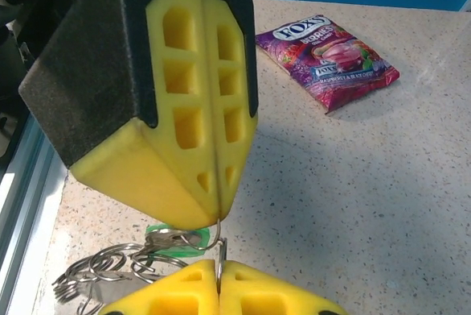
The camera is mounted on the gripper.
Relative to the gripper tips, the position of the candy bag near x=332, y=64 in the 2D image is higher.
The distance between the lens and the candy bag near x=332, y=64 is 15 inches.
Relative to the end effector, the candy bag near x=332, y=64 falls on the right.
